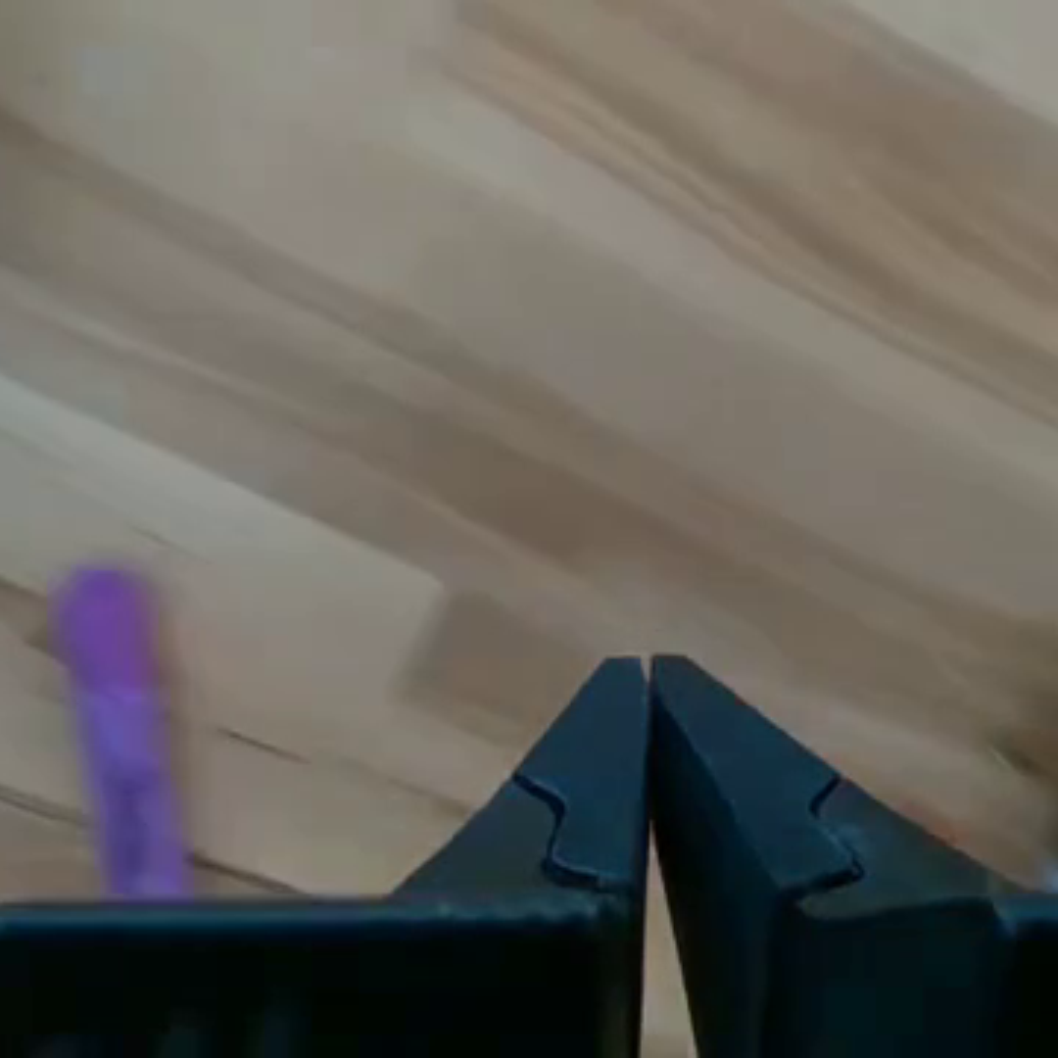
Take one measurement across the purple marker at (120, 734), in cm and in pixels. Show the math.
Actual size ~ 1.7 cm
Edge pixels: (83, 740), (162, 729)
Size in the image = sqrt((162 - 83)**2 + (740 - 729)**2) = 80 px
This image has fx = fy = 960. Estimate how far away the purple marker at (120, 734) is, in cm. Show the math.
Depth = focal length * actual size / size in the image = 960 * 1.7 / 80 = 20.4 cm
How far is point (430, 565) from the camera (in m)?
0.235
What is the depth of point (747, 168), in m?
0.228
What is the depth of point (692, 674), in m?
0.099
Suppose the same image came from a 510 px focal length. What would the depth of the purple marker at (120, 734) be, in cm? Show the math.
Depth = focal length * actual size / size in the image = 510 * 1.7 / 80 = 10.8 cm
